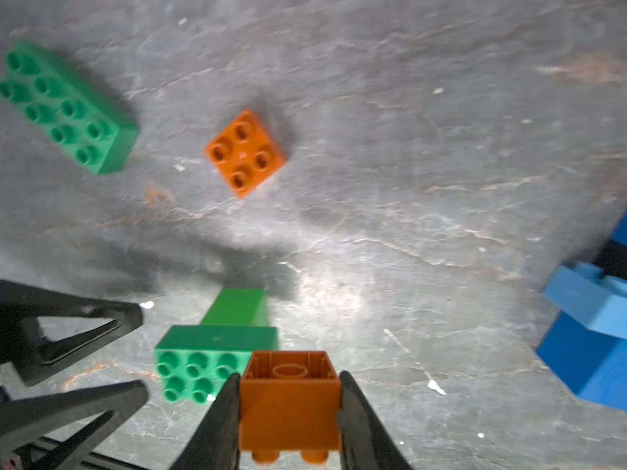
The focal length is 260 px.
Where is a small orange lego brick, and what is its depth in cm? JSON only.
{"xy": [244, 152], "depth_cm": 13.7}
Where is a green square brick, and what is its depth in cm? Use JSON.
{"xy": [239, 307], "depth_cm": 16.5}
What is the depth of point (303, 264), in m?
0.174
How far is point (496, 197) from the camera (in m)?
0.146
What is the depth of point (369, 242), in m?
0.164
